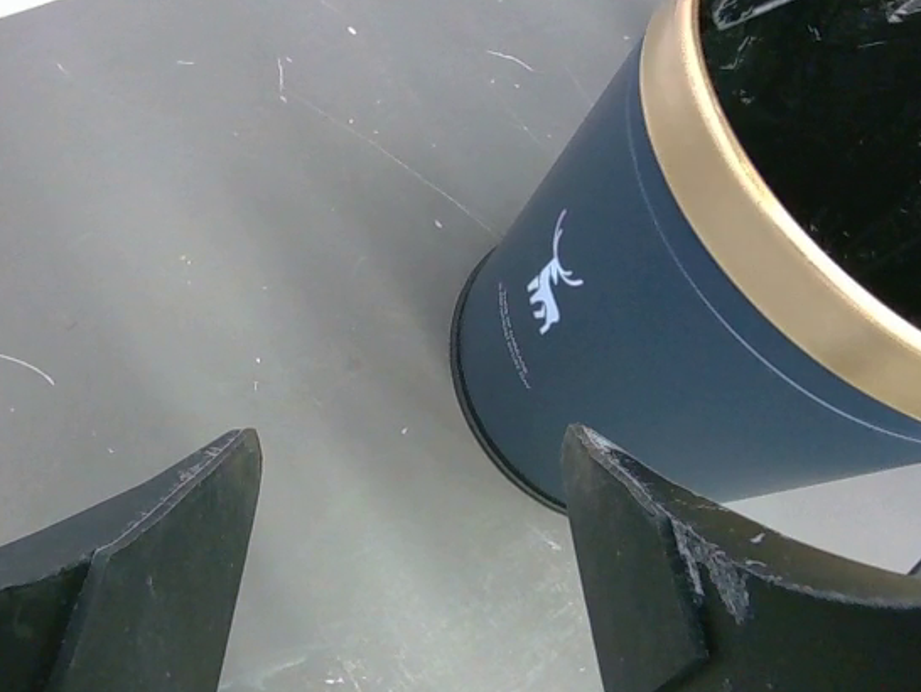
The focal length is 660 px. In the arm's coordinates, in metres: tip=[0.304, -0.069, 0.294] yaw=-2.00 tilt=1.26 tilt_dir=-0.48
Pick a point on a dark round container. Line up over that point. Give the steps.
Dark round container: pixel (655, 304)
Going straight down, the gripper lands at: (338, 557)
Gap right in the image ≈ 0.104 m
Gap up in the image ≈ 0.074 m
Image right, in the arm's axes = (cos(yaw), sin(yaw)) = (cos(-2.00), sin(-2.00)) = (-0.416, -0.909)
Image up, in the arm's axes = (-sin(yaw), cos(yaw)) = (0.909, -0.416)
Move = gap right × image right + gap up × image up = 0.104 × (-0.416, -0.909) + 0.074 × (0.909, -0.416) = (0.024, -0.125) m
New position = tip + move = (0.304, -0.069) + (0.024, -0.125) = (0.328, -0.194) m
Length of the move = √(0.024² + (-0.125)²) = 0.127 m
Already lined up (within 0.02 m)? 0.127 ≥ 0.02, so no
